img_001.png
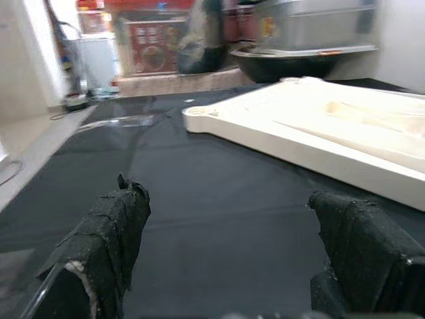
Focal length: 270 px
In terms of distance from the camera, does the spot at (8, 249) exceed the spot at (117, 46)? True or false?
false
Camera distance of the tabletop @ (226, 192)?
approx. 13.1 in
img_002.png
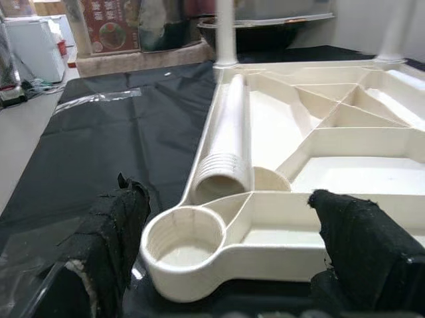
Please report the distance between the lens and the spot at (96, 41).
approx. 37.8 in
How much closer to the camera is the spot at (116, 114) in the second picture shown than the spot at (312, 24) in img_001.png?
10.3 in
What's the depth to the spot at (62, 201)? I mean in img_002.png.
approx. 10.6 in
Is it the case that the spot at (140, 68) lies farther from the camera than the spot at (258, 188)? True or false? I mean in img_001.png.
true
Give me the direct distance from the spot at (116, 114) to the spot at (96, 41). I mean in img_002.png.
approx. 26.0 in
